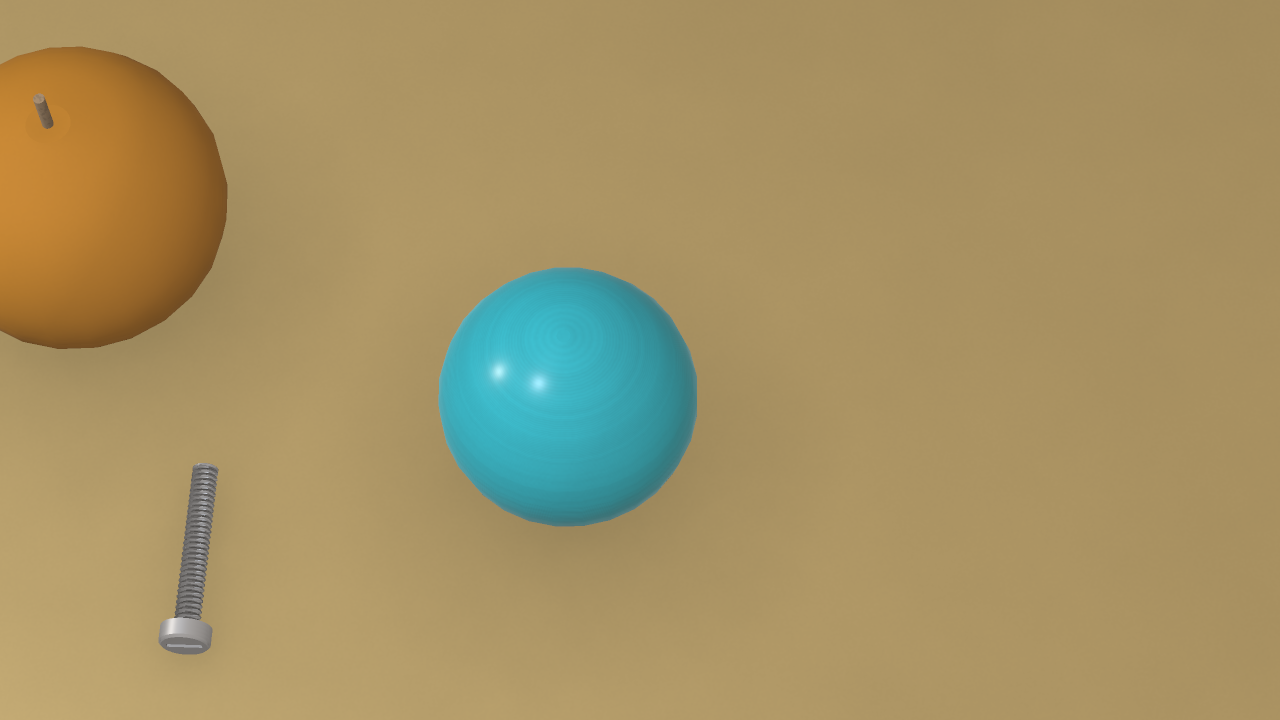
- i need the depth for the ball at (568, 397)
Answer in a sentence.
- The ball at (568, 397) is at a depth of 61.9 centimetres.
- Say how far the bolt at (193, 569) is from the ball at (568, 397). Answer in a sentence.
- In the real scene, the bolt at (193, 569) and the ball at (568, 397) are separated by 9.7 centimetres, point to point.
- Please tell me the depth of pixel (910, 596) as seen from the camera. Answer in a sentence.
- Pixel (910, 596) appears at a camera distance of 65.6 centimetres.
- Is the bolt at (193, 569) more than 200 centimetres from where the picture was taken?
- No
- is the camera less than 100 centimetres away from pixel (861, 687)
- Yes
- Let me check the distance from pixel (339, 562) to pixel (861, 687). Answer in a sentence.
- In the real scene, pixel (339, 562) and pixel (861, 687) are separated by 11.9 centimetres, point to point.
